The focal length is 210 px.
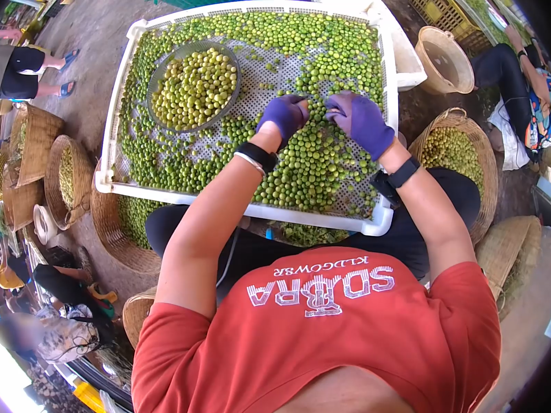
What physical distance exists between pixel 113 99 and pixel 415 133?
3.695 feet

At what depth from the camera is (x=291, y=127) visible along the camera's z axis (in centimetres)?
34.4

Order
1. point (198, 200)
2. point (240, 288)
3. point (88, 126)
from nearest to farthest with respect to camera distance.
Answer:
point (240, 288) < point (198, 200) < point (88, 126)

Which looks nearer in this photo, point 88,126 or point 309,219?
point 309,219

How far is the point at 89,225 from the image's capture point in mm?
938

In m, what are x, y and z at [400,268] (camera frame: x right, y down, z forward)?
(0.161, 0.079, 0.227)

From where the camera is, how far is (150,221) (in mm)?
381

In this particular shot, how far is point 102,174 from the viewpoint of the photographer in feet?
1.54

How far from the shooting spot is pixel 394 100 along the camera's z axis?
38.9 centimetres

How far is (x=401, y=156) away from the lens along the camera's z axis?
0.959 feet

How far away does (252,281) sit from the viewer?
0.836ft

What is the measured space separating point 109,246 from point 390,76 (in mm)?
1200

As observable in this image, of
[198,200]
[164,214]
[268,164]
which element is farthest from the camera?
[164,214]

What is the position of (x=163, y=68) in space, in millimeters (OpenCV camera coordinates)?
(-297, -377, 423)

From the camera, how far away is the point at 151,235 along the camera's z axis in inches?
14.70

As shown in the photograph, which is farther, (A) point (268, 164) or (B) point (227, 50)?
(B) point (227, 50)

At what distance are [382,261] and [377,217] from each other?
22.8cm

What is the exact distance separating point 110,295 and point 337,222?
138.1 cm

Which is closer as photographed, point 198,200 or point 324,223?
point 198,200

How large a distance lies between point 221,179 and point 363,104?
256mm

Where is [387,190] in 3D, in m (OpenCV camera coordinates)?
(0.206, -0.028, 0.348)

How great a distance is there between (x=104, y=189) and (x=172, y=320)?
0.52 meters

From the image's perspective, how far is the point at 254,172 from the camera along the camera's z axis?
31.8 cm
